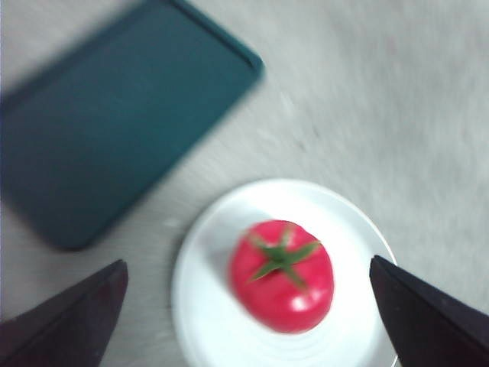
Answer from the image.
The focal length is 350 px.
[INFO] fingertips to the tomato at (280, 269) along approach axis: 4 inches.
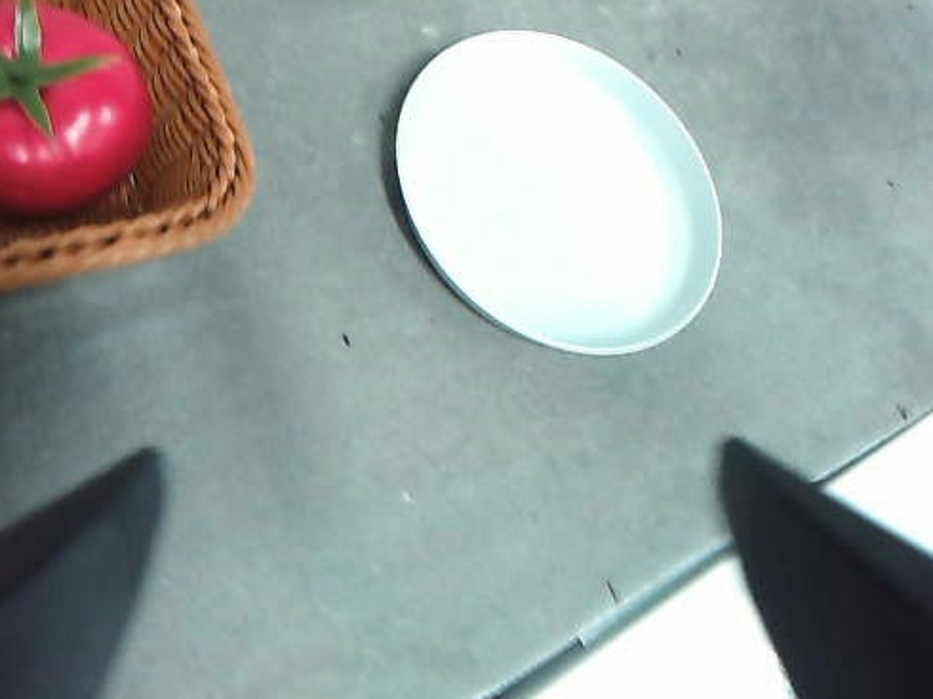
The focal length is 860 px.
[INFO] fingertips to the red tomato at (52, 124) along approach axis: 7 inches.
